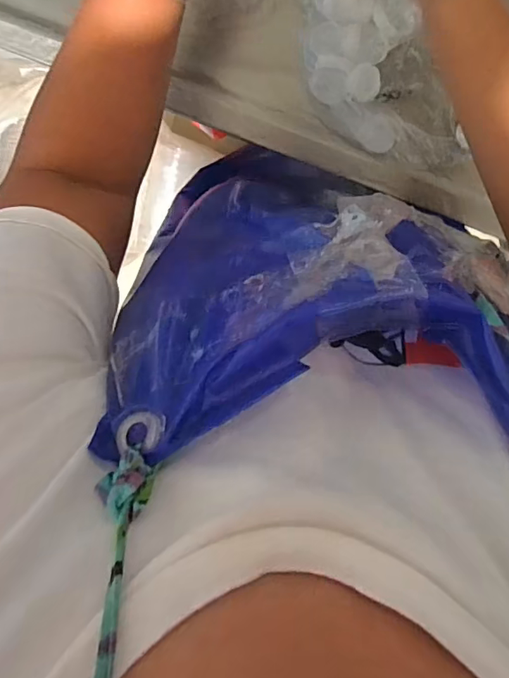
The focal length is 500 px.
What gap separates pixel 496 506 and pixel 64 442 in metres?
0.15

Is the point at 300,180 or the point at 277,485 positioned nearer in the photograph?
the point at 277,485

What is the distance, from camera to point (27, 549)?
0.17 metres

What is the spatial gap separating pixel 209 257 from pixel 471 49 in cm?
21.6

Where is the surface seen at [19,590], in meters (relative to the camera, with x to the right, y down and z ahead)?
(-0.062, 0.063, 0.166)

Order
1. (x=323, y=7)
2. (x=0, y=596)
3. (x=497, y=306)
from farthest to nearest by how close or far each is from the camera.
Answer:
(x=323, y=7) → (x=497, y=306) → (x=0, y=596)

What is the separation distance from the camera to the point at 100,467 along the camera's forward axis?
189mm

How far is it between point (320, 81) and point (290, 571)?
378mm

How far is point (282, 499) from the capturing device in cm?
18.3

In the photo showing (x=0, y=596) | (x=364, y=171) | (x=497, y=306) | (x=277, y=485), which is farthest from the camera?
(x=364, y=171)

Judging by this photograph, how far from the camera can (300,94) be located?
42.1 centimetres

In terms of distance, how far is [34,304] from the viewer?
0.763 feet

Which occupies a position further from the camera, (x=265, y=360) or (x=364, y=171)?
(x=364, y=171)

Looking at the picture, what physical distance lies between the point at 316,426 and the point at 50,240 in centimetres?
16.1

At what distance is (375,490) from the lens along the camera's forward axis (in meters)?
0.19

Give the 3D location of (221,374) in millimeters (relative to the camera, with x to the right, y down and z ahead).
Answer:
(-11, 10, 197)

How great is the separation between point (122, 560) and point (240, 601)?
0.117 ft

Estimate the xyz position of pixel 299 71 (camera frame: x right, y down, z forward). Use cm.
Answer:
(4.2, -24.7, 41.1)

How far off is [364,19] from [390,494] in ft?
1.23

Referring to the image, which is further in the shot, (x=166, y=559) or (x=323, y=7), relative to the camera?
(x=323, y=7)

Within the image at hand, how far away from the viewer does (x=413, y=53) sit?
38.8 cm

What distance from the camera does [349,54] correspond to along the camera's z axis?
1.254ft

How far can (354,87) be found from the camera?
394 millimetres
